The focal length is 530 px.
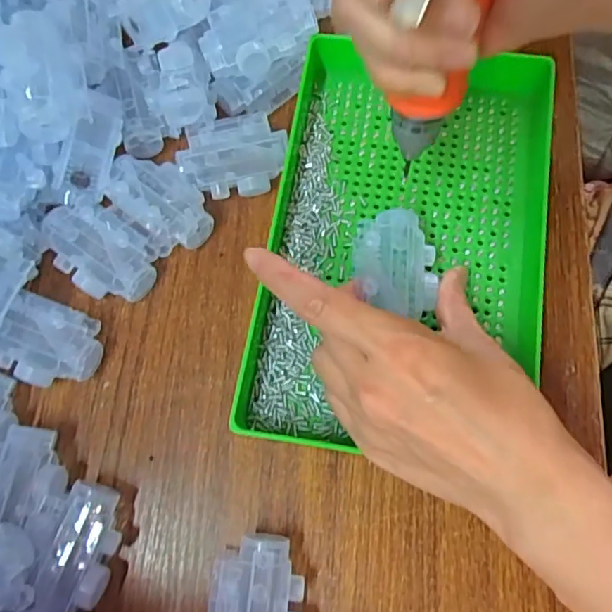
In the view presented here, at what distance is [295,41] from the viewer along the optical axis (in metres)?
0.32

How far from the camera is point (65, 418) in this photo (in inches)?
11.98

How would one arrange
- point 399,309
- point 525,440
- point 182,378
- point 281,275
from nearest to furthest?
point 525,440 → point 281,275 → point 399,309 → point 182,378

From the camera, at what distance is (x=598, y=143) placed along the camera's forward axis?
53.4cm

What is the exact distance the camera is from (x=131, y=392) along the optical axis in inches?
12.12

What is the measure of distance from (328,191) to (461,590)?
231mm

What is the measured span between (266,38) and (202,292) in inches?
6.10

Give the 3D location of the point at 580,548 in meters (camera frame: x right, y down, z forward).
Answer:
(0.102, 0.090, 0.198)

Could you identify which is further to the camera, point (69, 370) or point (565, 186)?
point (565, 186)

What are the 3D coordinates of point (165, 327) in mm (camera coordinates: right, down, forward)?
(-84, 13, 320)

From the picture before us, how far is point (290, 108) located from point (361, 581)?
0.29 meters

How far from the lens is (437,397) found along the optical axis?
21.7 cm

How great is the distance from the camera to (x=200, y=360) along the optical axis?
313 mm

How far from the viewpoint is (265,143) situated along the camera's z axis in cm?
32.4

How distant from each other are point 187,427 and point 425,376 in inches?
5.84

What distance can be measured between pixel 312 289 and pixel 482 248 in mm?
133

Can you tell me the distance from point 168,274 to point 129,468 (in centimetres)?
11.5

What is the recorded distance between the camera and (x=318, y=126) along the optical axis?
33.9 cm

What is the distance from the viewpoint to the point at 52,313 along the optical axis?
0.974 feet

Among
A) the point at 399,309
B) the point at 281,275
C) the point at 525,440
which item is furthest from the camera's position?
the point at 399,309

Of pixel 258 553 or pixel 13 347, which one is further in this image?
pixel 13 347

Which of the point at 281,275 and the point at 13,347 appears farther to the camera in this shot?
the point at 13,347

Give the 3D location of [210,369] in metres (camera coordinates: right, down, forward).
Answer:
(-0.056, 0.037, 0.311)
